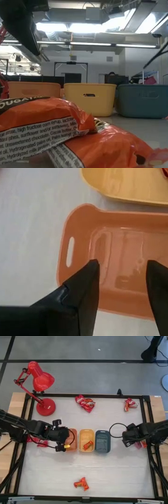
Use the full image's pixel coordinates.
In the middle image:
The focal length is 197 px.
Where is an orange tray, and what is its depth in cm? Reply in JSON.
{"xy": [142, 261], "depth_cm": 23.4}
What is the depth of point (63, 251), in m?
0.206
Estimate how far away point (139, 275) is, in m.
0.232
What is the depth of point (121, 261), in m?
0.240
